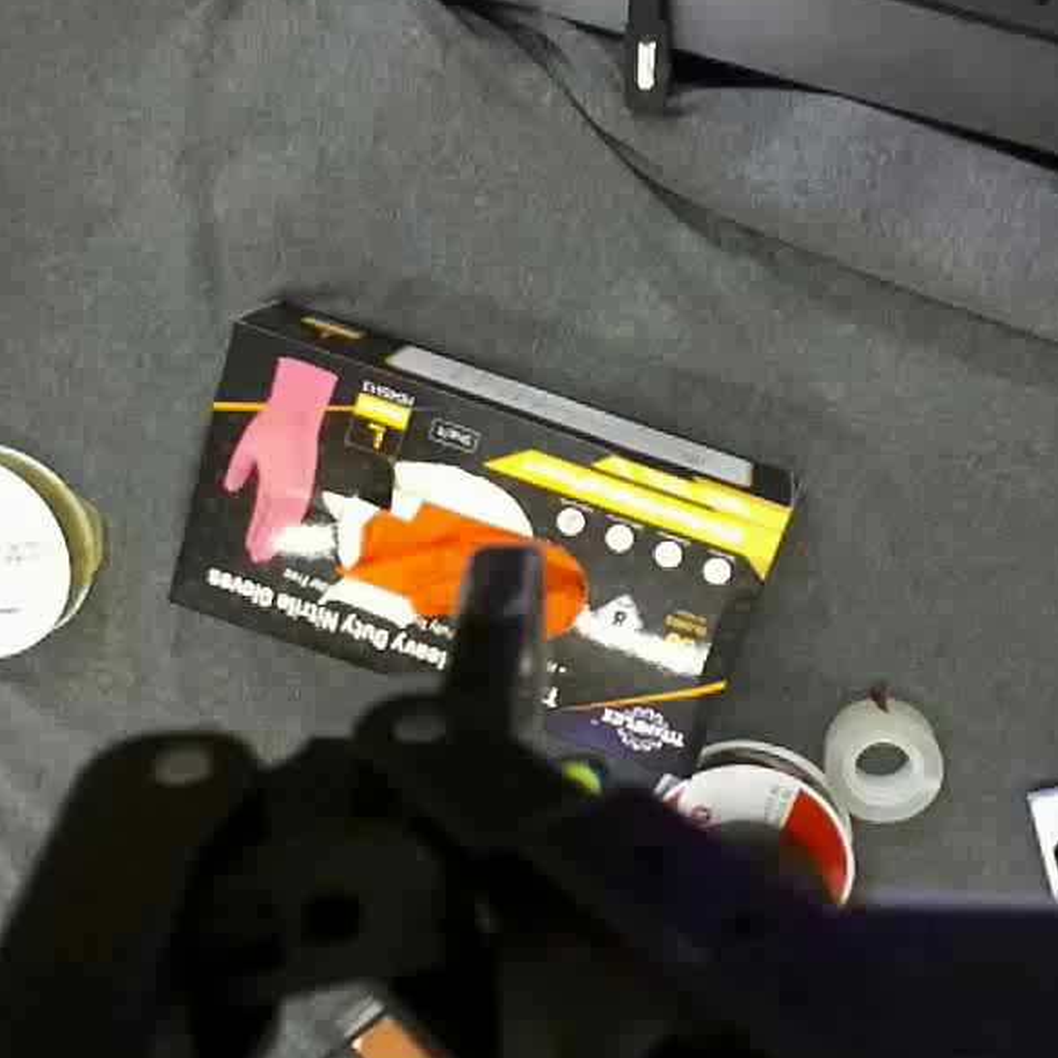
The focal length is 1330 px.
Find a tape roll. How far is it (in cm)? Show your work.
Location: (848, 765)
Edge pixels: (858, 699), (906, 819)
Span in the image = √((906 − 858)² + (819 − 699)²) = 129 px
True span ≈ 6.0 cm
Distance from the camera = focal length × true span ÷ span in the image = 1330 × 6.0 ÷ 129 = 61.9 cm
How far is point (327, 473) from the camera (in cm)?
55.9
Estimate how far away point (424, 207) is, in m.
0.593
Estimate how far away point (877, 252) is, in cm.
56.9
